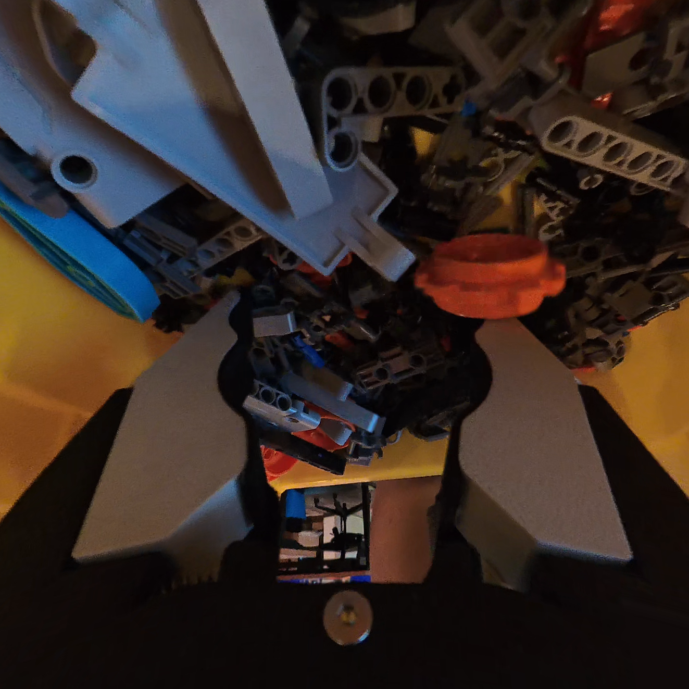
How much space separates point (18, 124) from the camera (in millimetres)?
66

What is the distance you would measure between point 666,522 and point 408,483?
9.43 inches

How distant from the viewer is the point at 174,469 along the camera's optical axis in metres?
0.075

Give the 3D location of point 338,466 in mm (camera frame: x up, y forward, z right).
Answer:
(-59, 207, -2)

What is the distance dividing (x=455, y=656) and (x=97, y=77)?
0.280ft

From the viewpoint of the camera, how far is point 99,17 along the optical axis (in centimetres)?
5.0

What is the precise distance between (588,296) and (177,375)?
0.442ft

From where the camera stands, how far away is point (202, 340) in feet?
0.349

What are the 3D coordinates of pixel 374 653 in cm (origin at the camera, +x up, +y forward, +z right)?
(-3.5, 4.9, 0.4)

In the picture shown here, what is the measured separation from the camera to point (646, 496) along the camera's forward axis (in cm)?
6.7

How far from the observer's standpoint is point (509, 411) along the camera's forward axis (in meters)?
0.083

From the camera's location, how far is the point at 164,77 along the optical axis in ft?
0.198

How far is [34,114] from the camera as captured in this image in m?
0.066

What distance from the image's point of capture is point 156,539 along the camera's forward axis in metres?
0.065

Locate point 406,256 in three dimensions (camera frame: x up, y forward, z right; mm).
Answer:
(19, 86, 13)
